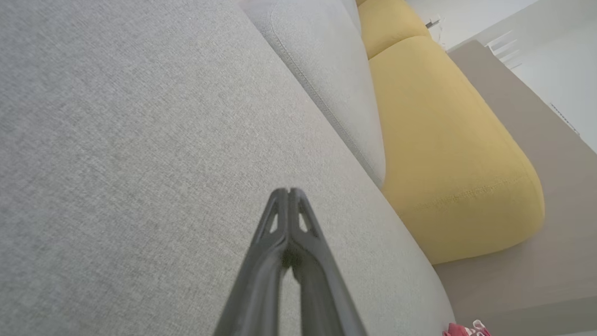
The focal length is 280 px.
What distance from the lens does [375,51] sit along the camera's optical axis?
1.620m

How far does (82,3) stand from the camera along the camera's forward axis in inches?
6.55

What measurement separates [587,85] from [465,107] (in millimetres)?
970

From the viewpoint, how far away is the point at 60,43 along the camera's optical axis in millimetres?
146

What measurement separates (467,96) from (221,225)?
3.378 feet

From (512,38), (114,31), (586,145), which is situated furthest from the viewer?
(512,38)

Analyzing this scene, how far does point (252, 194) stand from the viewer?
8.73 inches

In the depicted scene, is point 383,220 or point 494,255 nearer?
point 383,220

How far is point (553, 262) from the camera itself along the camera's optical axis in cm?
74.7

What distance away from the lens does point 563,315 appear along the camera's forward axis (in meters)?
0.739

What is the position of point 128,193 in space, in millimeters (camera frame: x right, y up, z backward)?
(-92, -14, -146)

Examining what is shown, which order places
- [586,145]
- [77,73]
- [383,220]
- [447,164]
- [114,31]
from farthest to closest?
[586,145] > [447,164] > [383,220] > [114,31] > [77,73]

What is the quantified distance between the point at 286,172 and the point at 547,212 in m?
0.959

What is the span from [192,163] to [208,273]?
73 millimetres

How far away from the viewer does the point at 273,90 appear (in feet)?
1.083

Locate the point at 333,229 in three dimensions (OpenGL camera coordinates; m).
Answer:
(0.038, -0.068, -0.303)

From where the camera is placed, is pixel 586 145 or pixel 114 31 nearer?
pixel 114 31

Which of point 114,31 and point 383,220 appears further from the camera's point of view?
point 383,220

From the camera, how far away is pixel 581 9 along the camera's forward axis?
1517mm

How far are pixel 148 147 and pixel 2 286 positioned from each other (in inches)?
3.70

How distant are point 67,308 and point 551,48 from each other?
2.293m

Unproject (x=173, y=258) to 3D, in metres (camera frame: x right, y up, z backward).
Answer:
(-0.071, -0.052, -0.153)

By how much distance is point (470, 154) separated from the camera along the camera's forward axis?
0.757m
